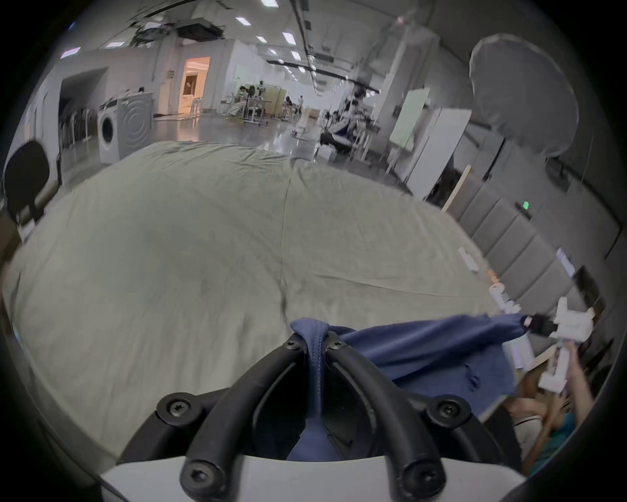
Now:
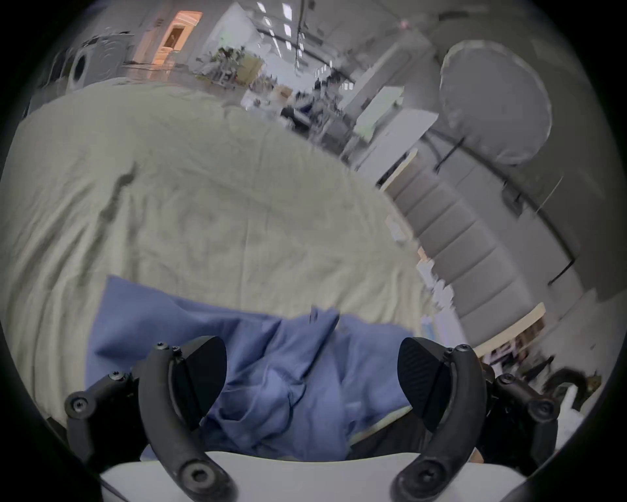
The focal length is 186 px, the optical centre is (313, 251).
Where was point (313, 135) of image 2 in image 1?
[356, 155]
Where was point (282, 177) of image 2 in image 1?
[385, 250]
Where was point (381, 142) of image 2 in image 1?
[424, 148]
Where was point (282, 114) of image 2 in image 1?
[322, 141]
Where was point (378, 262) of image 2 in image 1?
[466, 307]
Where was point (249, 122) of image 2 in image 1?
[324, 181]
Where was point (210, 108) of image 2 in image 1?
[284, 173]
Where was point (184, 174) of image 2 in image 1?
[325, 282]
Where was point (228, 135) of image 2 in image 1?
[324, 211]
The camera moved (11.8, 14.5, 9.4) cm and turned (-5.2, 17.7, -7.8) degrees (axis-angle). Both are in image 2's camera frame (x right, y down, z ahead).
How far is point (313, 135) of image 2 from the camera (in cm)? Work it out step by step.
Same point in image 1: (356, 155)
Lens distortion: too large to triangulate
Depth by eye ~ 369.4 cm
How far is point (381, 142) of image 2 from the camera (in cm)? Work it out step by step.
Same point in image 1: (424, 148)
Lens distortion: too large to triangulate
Depth by eye ~ 297.8 cm
